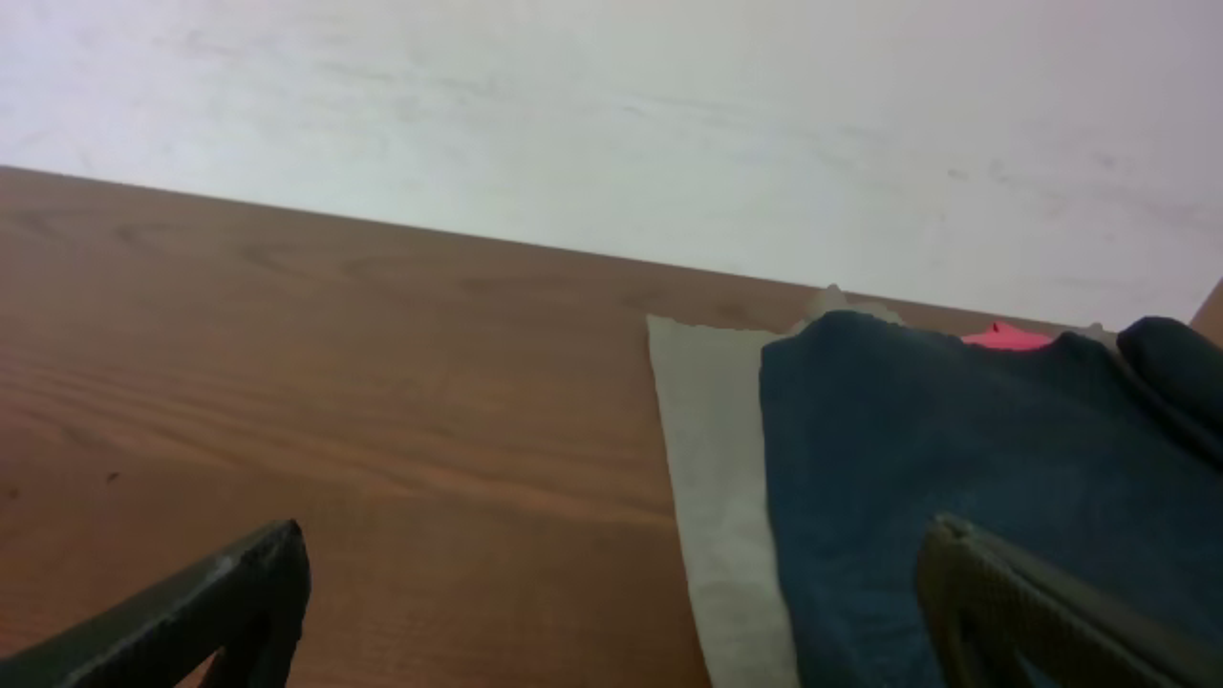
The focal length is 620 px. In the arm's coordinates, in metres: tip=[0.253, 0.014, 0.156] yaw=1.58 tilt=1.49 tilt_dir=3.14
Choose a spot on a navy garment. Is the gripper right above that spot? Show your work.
Navy garment: pixel (1046, 442)
Where the gripper would land: below the picture
Error right in the picture ~ 0.274 m
Error up in the picture ~ 0.225 m
Picture right, in the arm's axes = (cos(yaw), sin(yaw)) = (cos(1.58), sin(1.58)) = (-0.009, 1.000)
Picture up, in the arm's axes = (-sin(yaw), cos(yaw)) = (-1.000, -0.009)
Move = error right * picture right + error up * picture up = 0.274 * (-0.009, 1.000) + 0.225 * (-1.000, -0.009) = (-0.227, 0.272) m
Target = tip + move = (0.253, 0.014) + (-0.227, 0.272) = (0.026, 0.286) m
Distance to move = sqrt((-0.227)**2 + 0.272**2) = 0.354 m
Lined up (within 0.02 m)? 0.354 >= 0.02, so no
